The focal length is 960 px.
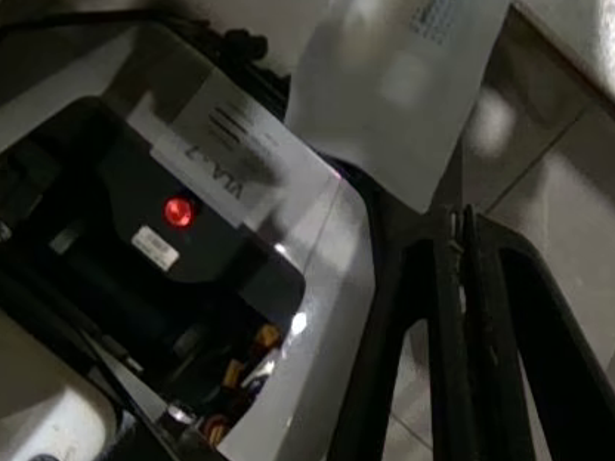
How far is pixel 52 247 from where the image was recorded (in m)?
0.930

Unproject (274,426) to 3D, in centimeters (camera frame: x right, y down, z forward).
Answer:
(-2.9, 18.3, 89.0)

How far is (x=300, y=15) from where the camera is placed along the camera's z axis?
3.493ft

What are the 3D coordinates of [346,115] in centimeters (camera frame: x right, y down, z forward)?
(0.9, -2.5, 20.7)

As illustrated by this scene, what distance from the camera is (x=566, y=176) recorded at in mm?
1035

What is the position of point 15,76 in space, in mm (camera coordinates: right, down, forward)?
(-254, -135, 876)

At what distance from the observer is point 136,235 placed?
0.880m

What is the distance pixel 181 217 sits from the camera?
864 mm

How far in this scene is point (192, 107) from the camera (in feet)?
2.776

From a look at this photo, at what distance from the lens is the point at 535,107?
3.381 feet

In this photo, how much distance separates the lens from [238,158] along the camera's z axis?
2.789ft

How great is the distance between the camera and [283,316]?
878mm
